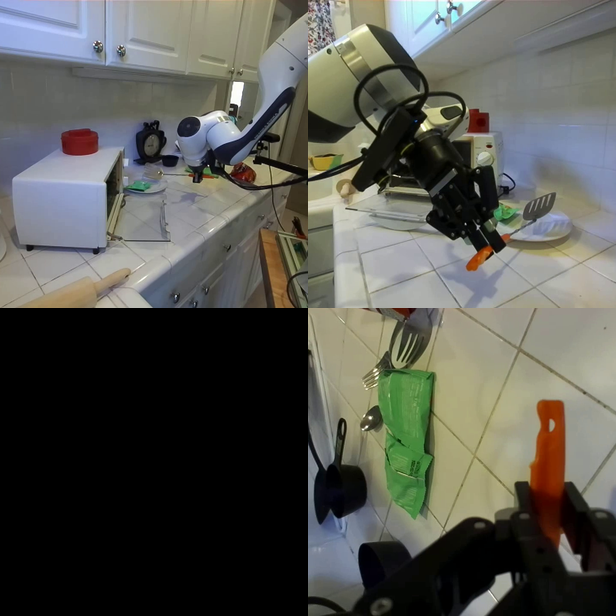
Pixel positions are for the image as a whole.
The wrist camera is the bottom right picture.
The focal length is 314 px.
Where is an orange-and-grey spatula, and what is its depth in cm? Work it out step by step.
Position in the image: (550, 464)
Edges: (530, 473), (564, 474)
Size in pixels = √((564 - 530)² + (474 - 473)²) = 34 px
Physical size ≈ 1.7 cm
Depth = focal length × physical size / size in pixels = 314 × 1.7 / 34 = 15.7 cm
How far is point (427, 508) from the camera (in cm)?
40.2
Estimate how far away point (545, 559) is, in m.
0.094
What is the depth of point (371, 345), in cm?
43.6
